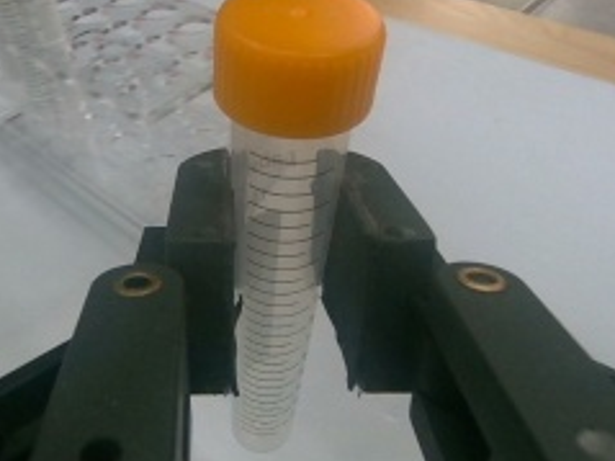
### How much more depth does the spot at pixel [464, 142] have than the orange-capped tube at pixel [284, 243]? (in inches)
roughly 8.9 in

### Give the depth of the spot at pixel [214, 197] relative to the camera. (in inches)
roughly 3.1 in

### Estimate the camera's range to the spot at pixel [104, 330]. (in inches)
roughly 2.4 in

